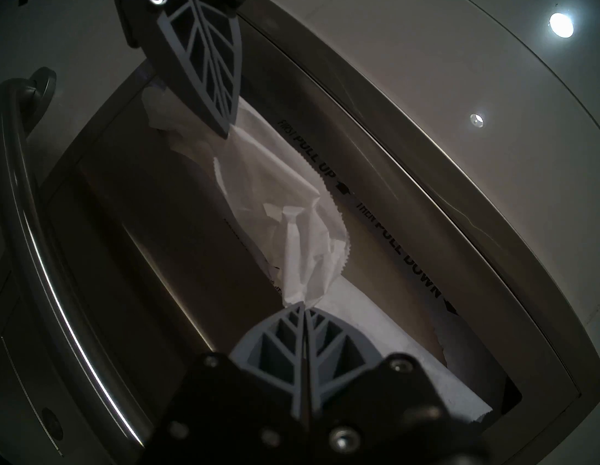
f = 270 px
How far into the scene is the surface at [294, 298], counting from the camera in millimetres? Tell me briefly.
Close to 122 millimeters.
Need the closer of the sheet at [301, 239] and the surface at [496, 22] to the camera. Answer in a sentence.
The nearer one is the sheet at [301, 239].
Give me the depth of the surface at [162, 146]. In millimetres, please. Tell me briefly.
About 197 millimeters.
